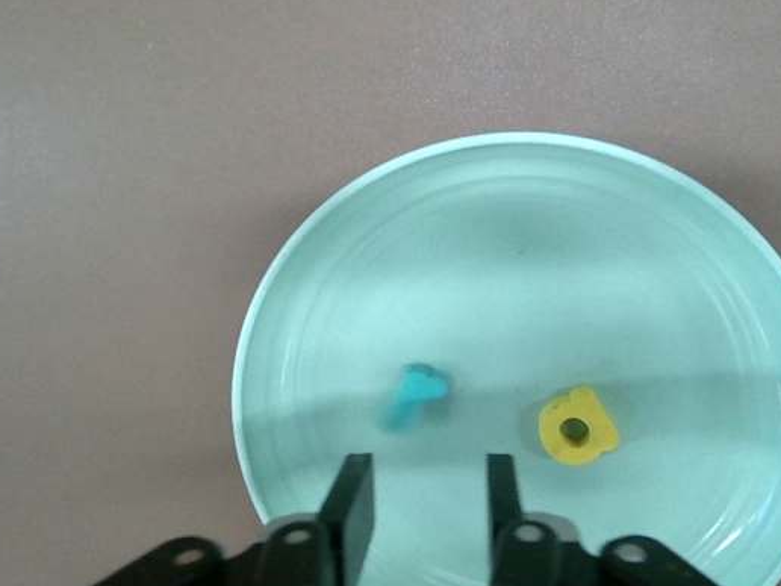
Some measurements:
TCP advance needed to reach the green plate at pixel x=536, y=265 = 1.7 inches
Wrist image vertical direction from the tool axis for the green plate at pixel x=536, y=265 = up
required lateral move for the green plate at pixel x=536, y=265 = right
